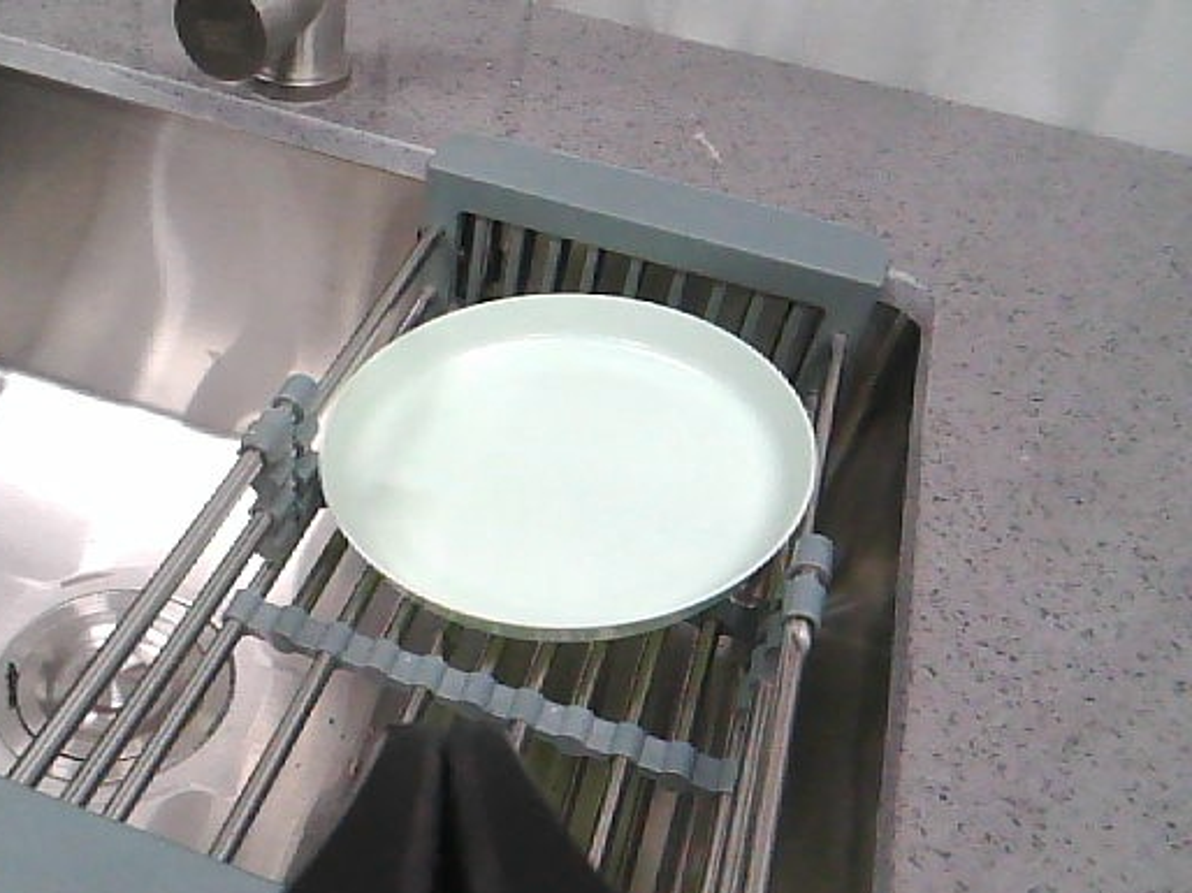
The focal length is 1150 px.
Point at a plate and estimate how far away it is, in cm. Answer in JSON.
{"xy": [560, 465], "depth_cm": 42.8}
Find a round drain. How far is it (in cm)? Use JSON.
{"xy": [45, 659], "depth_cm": 50.9}
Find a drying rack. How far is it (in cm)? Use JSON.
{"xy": [652, 736], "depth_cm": 32.3}
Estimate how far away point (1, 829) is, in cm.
24.6
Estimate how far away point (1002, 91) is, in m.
0.562
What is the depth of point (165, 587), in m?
0.328
